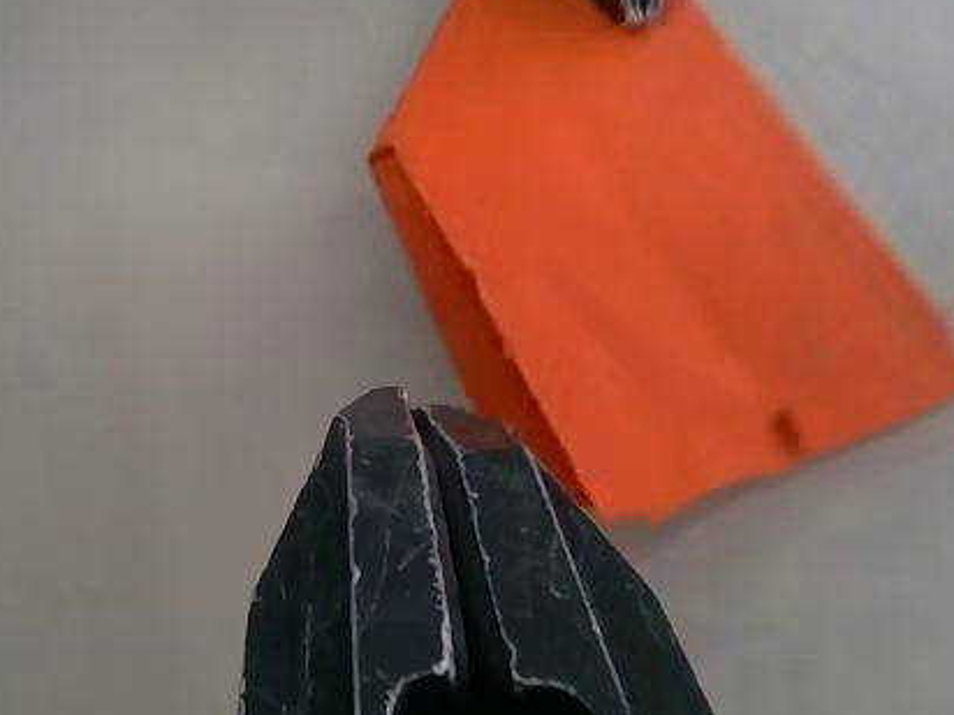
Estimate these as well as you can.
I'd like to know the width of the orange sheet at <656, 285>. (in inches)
4

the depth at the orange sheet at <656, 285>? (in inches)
6

